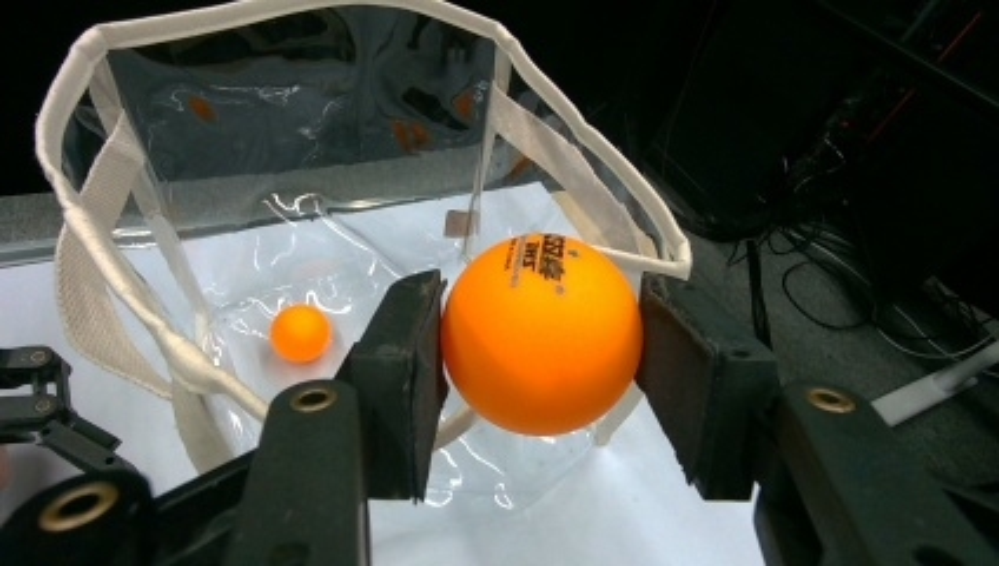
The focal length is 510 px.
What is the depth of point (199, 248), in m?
0.406
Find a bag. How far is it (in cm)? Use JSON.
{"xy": [295, 147], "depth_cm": 35.0}
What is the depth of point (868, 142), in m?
1.577
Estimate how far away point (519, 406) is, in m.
0.086
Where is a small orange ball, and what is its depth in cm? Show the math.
Position in the image: (300, 324)
Edge pixels: (300, 305), (300, 362)
Size in pixels = 362 - 305 = 57 px
Actual size ≈ 3.9 cm
Depth = focal length × actual size / size in pixels = 510 × 3.9 / 57 = 34.9 cm
